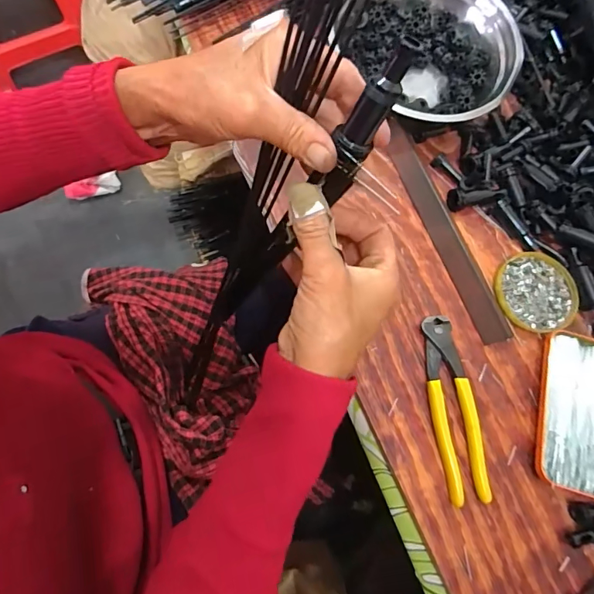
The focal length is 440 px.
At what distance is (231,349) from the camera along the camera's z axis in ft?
1.920

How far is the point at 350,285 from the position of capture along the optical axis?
271 millimetres

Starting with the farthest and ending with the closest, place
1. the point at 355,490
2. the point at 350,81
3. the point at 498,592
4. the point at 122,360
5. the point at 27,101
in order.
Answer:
the point at 355,490
the point at 122,360
the point at 498,592
the point at 27,101
the point at 350,81

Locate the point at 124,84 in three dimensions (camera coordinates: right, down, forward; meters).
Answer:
(-0.104, -0.129, 0.253)

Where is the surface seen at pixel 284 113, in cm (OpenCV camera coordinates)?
(-0.8, -10.7, 24.5)

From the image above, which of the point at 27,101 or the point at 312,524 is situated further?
the point at 312,524

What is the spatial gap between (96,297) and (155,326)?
13.2 centimetres

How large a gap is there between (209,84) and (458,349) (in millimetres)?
343

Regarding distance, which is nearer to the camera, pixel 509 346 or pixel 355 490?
pixel 509 346

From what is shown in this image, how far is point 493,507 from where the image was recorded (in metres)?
0.422

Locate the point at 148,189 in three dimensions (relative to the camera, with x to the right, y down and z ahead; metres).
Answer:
(-0.437, -0.321, 1.257)

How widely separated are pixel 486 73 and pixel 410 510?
1.608 ft

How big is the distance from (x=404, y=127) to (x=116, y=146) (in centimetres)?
34.7

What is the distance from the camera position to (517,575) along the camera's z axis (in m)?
0.410

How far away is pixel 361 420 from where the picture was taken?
0.448 m

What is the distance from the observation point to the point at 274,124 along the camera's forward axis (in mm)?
240

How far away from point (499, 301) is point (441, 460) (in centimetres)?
17.2

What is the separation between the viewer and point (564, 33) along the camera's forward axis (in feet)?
1.844

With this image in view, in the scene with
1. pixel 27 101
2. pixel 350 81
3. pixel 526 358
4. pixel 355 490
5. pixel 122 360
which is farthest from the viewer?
pixel 355 490

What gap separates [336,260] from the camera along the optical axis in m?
0.270

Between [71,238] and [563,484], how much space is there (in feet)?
3.968

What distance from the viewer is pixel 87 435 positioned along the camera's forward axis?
384 mm

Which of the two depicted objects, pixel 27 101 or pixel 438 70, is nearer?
pixel 27 101
